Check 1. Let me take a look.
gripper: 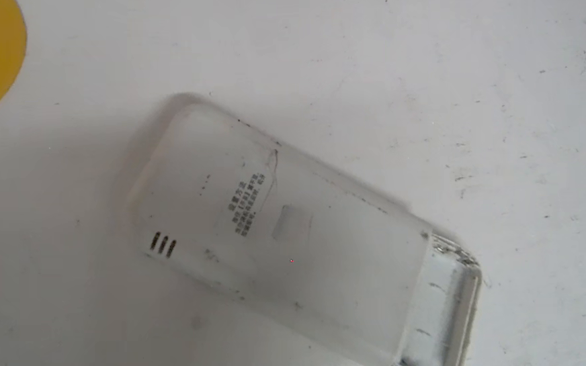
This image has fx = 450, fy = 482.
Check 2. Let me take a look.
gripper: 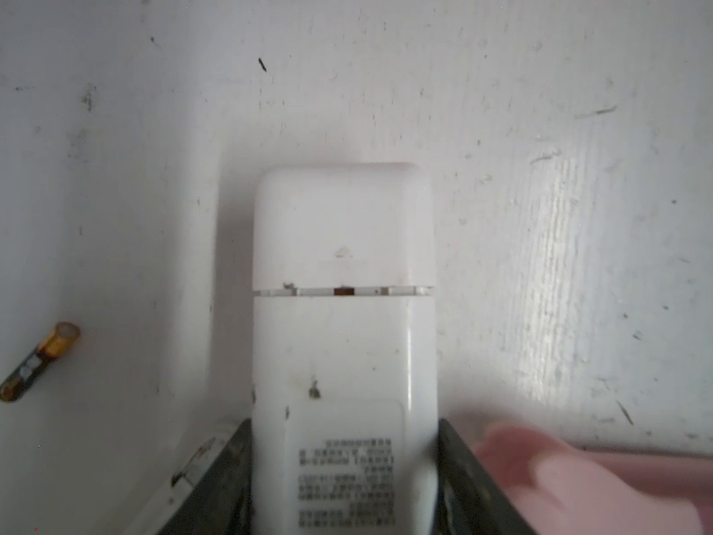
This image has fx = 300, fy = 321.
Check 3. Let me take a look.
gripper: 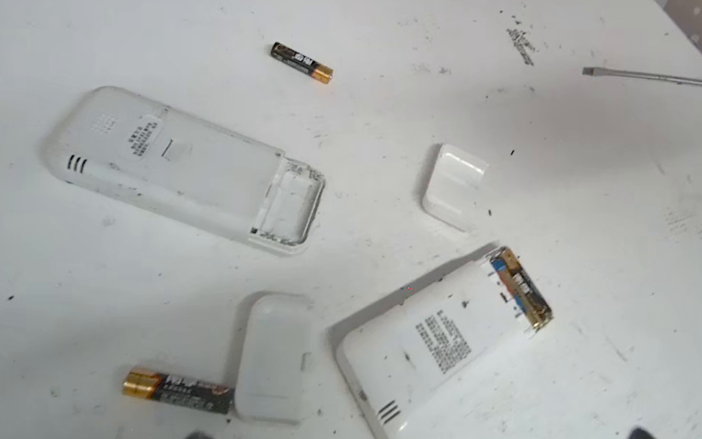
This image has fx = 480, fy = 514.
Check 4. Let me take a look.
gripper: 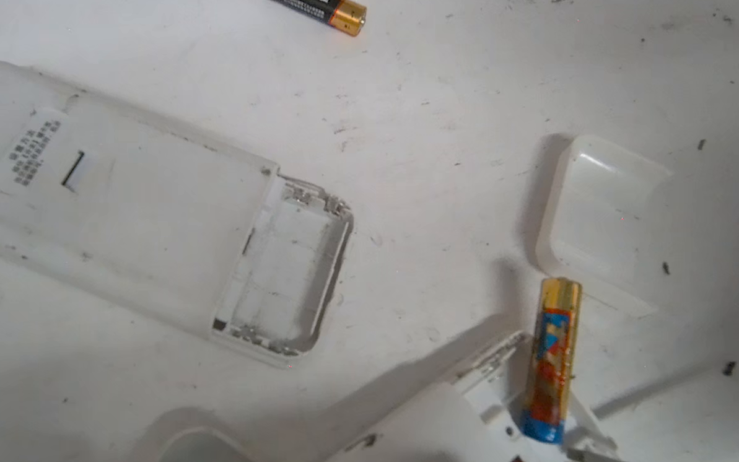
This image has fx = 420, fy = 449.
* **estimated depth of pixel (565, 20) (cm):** 21.3
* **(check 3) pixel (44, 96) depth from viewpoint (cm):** 28.3
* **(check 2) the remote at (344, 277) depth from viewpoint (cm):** 8.6
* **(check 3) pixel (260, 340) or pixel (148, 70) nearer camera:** pixel (260, 340)
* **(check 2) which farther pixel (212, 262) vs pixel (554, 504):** pixel (212, 262)
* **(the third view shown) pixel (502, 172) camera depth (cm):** 34.2
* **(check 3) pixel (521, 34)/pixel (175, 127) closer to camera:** pixel (175, 127)
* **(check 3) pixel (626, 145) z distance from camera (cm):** 39.6
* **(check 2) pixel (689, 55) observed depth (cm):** 12.6
